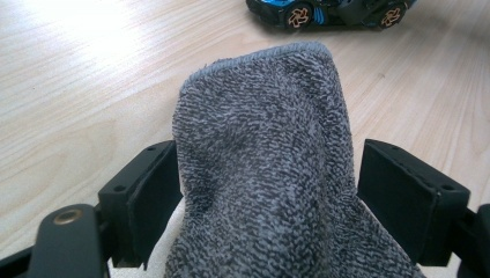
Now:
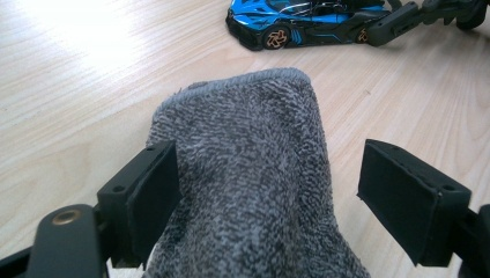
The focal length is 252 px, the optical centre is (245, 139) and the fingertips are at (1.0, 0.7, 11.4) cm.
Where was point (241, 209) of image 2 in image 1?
[275, 169]
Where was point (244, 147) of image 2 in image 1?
[275, 113]
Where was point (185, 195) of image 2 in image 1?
[214, 164]
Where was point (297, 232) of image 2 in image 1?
[325, 196]
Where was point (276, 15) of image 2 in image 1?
out of view
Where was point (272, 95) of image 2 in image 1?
[297, 68]
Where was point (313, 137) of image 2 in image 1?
[338, 108]
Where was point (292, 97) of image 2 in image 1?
[318, 69]
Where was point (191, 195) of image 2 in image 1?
[220, 163]
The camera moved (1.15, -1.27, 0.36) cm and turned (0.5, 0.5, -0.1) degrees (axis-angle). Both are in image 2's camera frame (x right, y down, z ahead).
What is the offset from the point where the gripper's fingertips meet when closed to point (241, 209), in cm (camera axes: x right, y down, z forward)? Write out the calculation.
Match in image 1: (275, 169)
Lens distortion: small
With the camera's turn undone = (275, 169) rotated by (-0.5, -0.5, 0.1) degrees = (273, 171)
Parallax in y = 171 − 209 = -38 px
Pixels from centre = 171 − 139 = 32 px
Depth = (focal length × move down − pixels from centre × move ahead) / parallax = (252 × (-1.27) − 32 × 0.36) / (-38) = (-320.04 − 11.52) / (-38) = -331.56 / (-38) = 8.7 cm
Right of the camera = (x − centre x) × depth / focal length = (241 − 245) × 8.7 / 252 = -0.1 cm
Down from the camera = (y − centre y) × depth / focal length = (209 − 139) × 8.7 / 252 = 2.4 cm
Offset = (right, down, depth) − fingertips = (-0.1, 2.4, 8.7) − (1.0, 0.7, 11.4) = (-1.1, 1.7, -2.7) cm
Between the fingers? maybe
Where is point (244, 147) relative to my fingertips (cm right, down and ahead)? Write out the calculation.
Match in image 1: (275, 113)
Lens distortion: small
With the camera's turn undone = (275, 113) rotated by (-0.5, -0.5, 0.1) degrees = (273, 115)
Parallax in y = 115 − 147 = -32 px
Pixels from centre = 115 − 139 = -24 px
Depth = (focal length × move down − pixels from centre × move ahead) / parallax = (252 × (-1.27) − (-24) × 0.36) / (-32) = (-320.04 − (-8.64)) / (-32) = -311.4 / (-32) = 9.7 cm
Right of the camera = (x − centre x) × depth / focal length = (244 − 245) × 9.7 / 252 = 0.0 cm
Down from the camera = (y − centre y) × depth / focal length = (147 − 139) × 9.7 / 252 = 0.3 cm
Offset = (right, down, depth) − fingertips = (0.0, 0.3, 9.7) − (1.0, 0.7, 11.4) = (-1.0, -0.4, -1.7) cm
Between the fingers? yes
